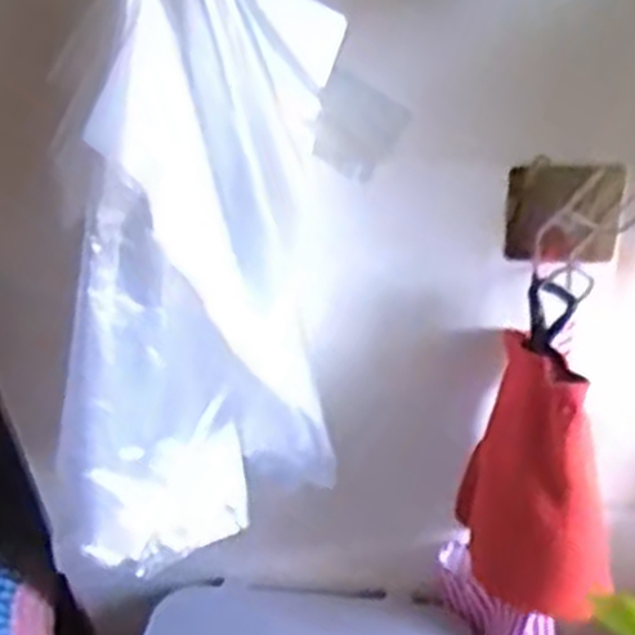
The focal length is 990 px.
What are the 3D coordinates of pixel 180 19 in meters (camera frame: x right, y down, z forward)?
(-0.067, -0.145, 0.506)

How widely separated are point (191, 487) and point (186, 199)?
21.2 centimetres

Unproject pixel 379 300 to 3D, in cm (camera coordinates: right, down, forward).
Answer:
(4.1, -1.0, 66.7)

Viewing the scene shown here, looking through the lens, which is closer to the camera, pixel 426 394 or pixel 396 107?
pixel 396 107

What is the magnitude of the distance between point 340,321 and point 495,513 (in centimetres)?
16.9

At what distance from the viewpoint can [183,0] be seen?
0.503m

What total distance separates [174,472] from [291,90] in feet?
0.842

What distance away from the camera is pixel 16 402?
0.768 meters

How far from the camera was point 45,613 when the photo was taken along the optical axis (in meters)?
0.998

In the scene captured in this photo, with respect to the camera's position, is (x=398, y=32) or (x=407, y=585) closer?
(x=398, y=32)

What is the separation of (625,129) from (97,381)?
331mm

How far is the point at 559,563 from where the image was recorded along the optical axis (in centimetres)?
63.8

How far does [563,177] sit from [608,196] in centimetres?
3.1

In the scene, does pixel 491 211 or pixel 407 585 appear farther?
pixel 407 585

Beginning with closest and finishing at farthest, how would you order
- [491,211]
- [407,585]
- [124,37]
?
1. [124,37]
2. [491,211]
3. [407,585]

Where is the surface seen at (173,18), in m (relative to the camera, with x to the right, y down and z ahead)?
(-0.071, -0.145, 0.505)

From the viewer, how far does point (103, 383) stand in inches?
21.74

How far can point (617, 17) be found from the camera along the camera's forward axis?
1.800ft

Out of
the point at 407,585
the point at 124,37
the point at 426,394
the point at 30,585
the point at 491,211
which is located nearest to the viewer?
the point at 124,37

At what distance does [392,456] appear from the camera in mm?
768

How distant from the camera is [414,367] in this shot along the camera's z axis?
0.721m

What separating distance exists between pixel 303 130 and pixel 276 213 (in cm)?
4.6

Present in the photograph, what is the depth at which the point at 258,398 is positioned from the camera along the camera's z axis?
67.9 cm
